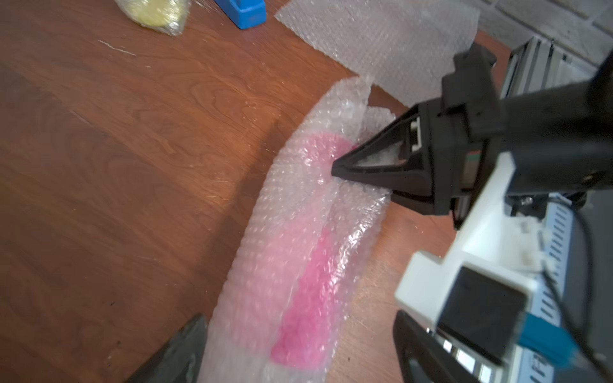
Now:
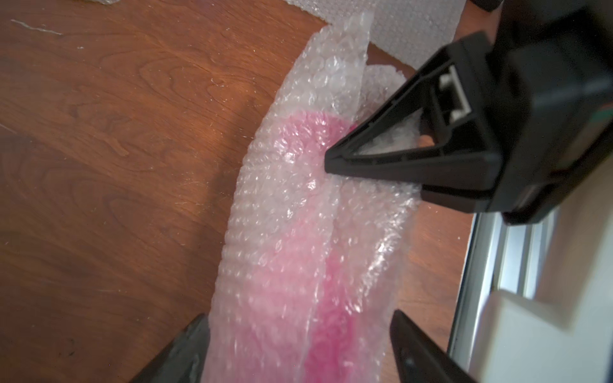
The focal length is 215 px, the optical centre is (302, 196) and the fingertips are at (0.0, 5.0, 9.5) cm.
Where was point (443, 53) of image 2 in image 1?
[415, 108]
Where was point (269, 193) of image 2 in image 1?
[290, 183]
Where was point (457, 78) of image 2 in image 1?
[419, 125]
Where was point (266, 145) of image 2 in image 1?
[293, 151]
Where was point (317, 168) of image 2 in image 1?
[326, 171]
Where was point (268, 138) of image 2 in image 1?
[295, 146]
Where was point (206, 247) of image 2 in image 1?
[227, 234]
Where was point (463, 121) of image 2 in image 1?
[417, 152]
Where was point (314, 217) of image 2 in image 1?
[318, 201]
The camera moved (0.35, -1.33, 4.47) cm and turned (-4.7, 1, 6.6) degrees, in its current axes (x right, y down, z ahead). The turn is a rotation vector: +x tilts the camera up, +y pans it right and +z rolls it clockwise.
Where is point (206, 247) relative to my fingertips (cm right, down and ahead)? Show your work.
Same point in image 1: (227, 234)
Lens distortion: small
Corrected for the turn = (227, 234) rotated by (4.7, -1, -6.6) degrees = (228, 225)
Shift in x = 228 - 206 = 22 px
Pixels from centre = 228 - 302 = -74 px
Depth = (focal length * move right - pixels from centre * move ahead) / shift = (215 * 0.35 - (-74) * 4.47) / 22 = (75.25 - (-330.78)) / 22 = 406.03 / 22 = 18.5 cm
Right of the camera ≈ -8.3 cm
Down from the camera ≈ 4.1 cm
From the fingertips = (right, down, depth) - fingertips = (-8.3, 4.1, 18.5) - (0.0, 5.0, 9.5) = (-8.3, -0.9, 9.0) cm
Between the fingers? no
